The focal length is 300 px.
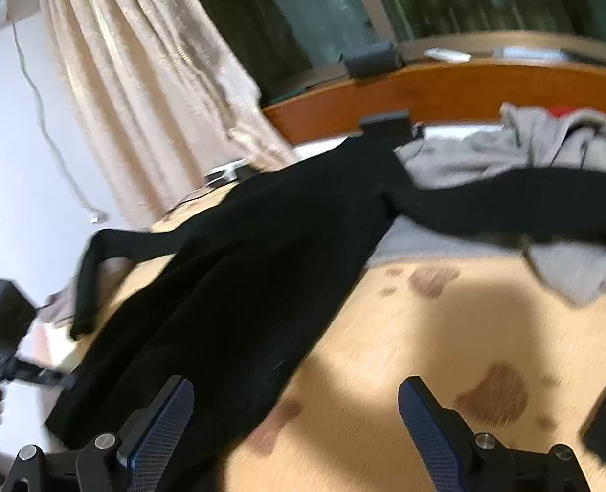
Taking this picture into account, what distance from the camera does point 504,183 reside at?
19.2 cm

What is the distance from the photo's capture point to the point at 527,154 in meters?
0.260

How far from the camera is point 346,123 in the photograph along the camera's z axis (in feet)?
1.977

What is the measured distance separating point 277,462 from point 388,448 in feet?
0.205

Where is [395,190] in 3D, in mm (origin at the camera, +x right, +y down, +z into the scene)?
(91, -58, 288)

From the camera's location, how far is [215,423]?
0.160 metres

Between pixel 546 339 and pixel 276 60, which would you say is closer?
pixel 546 339

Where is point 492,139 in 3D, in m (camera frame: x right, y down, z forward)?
(0.221, -0.137, 0.292)

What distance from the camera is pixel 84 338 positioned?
1.137 feet

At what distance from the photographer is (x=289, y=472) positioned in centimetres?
12.8

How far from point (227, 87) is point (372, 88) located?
38.6cm

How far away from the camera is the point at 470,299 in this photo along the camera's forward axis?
0.631 feet

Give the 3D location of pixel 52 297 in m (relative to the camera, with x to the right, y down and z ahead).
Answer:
(-0.521, 0.080, 0.459)

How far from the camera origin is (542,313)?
154 millimetres

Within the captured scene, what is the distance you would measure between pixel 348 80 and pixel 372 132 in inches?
4.74

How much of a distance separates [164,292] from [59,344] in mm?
299

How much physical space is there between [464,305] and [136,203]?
123.1 cm

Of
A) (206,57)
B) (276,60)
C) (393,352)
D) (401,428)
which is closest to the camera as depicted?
(401,428)

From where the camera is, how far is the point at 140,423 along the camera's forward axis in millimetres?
68

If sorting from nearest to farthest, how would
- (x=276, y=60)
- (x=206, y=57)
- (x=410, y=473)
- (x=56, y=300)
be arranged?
(x=410, y=473), (x=56, y=300), (x=206, y=57), (x=276, y=60)

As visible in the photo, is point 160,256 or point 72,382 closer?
point 72,382

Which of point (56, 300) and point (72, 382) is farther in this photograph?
point (56, 300)

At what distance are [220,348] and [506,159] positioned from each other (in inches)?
13.81
